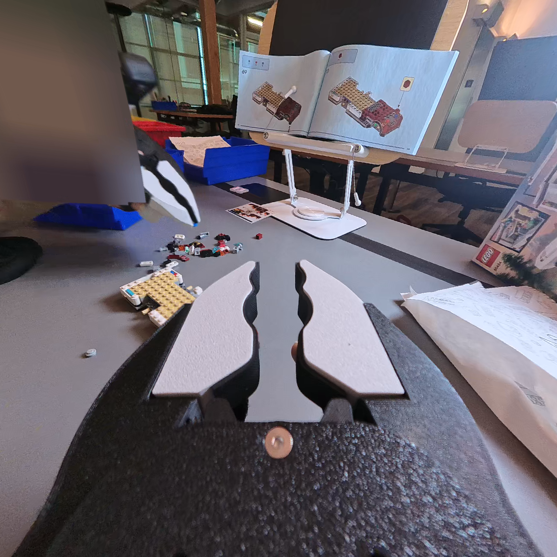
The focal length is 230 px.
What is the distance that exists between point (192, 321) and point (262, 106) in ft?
1.74

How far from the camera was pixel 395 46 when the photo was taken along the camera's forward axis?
34.3cm

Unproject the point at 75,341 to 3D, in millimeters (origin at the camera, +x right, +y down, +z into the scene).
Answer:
(-207, 64, 239)

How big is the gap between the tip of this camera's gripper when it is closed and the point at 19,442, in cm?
22.5

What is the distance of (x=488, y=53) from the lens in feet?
12.04

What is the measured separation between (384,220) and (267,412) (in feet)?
1.70

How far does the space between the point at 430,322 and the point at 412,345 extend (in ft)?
0.70

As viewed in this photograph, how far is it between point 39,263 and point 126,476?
441 millimetres

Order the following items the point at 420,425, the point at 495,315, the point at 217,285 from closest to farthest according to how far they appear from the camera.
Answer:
the point at 420,425 < the point at 217,285 < the point at 495,315

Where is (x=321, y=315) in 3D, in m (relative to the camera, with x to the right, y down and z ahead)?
(0.016, 0.014, 0.088)

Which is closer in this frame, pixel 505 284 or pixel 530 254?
pixel 530 254

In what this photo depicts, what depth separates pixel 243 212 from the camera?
21.80 inches

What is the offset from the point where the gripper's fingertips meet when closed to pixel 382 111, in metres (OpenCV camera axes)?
(0.161, -0.249, 0.217)

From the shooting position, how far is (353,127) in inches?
14.98

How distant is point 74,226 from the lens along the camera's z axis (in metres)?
0.45

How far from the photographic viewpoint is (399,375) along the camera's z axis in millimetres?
67

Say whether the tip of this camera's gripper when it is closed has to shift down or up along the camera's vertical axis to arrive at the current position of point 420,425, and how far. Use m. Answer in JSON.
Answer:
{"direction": "down", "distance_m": 0.043}

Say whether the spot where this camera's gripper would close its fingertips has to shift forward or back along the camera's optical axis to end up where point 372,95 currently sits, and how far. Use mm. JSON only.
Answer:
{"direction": "forward", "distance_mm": 217}

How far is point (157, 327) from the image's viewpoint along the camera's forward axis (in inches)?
10.19

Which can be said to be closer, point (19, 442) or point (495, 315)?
point (19, 442)

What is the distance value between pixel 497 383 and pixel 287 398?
7.26 inches

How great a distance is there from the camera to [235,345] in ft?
0.25

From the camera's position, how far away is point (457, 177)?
1568 mm

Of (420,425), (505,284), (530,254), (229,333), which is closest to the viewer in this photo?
(420,425)

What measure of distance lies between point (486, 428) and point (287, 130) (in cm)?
50.6

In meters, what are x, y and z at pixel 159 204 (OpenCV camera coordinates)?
(-0.144, -0.089, 0.284)

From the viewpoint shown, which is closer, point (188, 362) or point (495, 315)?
point (188, 362)
